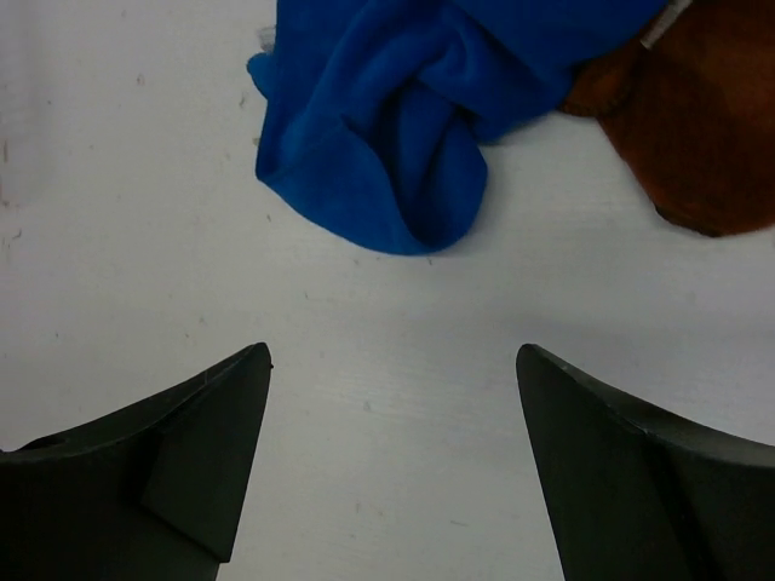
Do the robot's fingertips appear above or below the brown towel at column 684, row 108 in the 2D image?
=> Below
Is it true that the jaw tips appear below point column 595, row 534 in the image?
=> No
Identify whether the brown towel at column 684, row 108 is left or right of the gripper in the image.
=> Right
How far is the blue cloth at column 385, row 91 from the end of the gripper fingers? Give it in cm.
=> Approximately 12.3 cm
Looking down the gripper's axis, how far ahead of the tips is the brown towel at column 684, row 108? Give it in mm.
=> Approximately 100 mm
